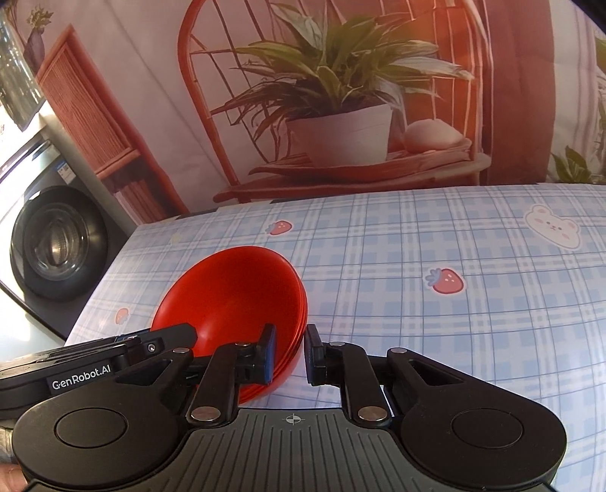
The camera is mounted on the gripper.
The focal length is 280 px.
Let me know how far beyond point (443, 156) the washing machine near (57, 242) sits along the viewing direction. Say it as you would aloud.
six hundred eighteen millimetres

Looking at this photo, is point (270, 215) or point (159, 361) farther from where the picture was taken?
point (270, 215)

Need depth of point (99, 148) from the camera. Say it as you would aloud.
four hundred thirty millimetres

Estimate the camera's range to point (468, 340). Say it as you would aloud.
one hundred sixty millimetres

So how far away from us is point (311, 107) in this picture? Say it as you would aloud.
three hundred twenty-nine millimetres

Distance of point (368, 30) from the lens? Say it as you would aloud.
two hundred thirty-one millimetres

